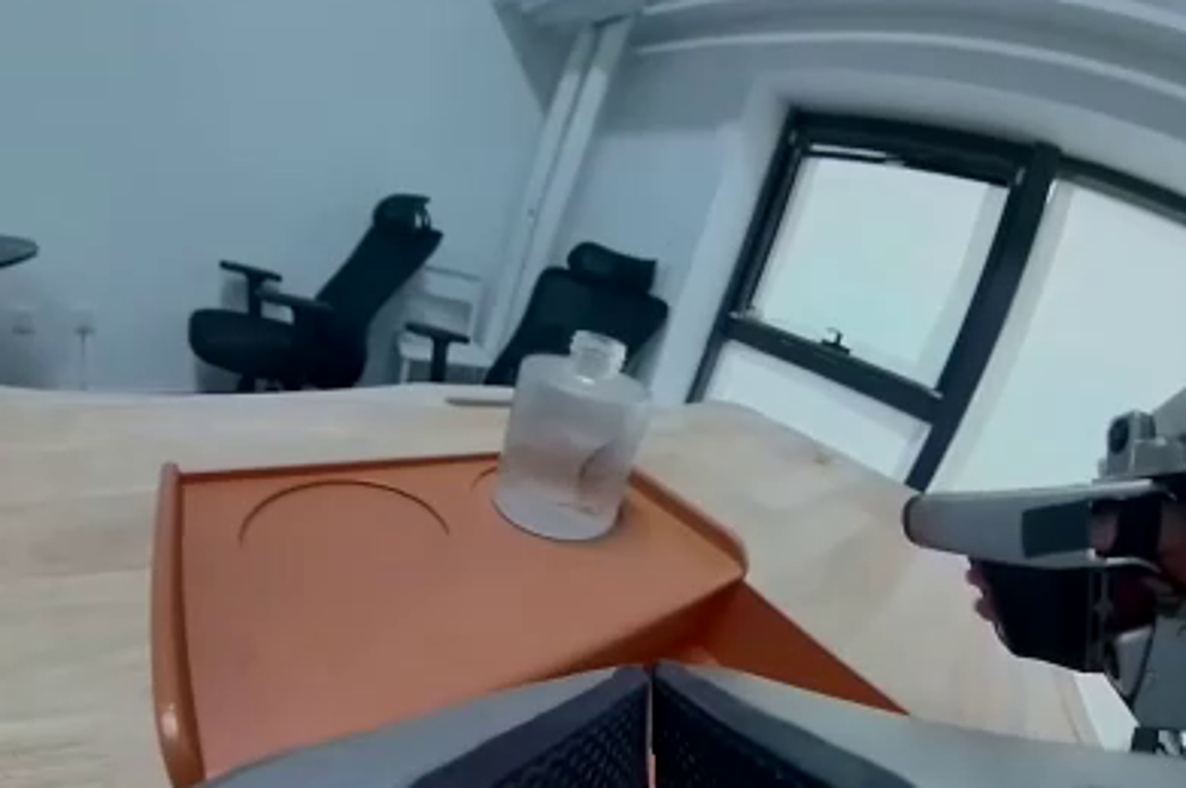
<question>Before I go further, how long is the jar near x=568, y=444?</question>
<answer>~9.3 cm</answer>
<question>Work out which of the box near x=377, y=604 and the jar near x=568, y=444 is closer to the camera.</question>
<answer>the box</answer>
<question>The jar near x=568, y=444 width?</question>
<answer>~5.6 cm</answer>
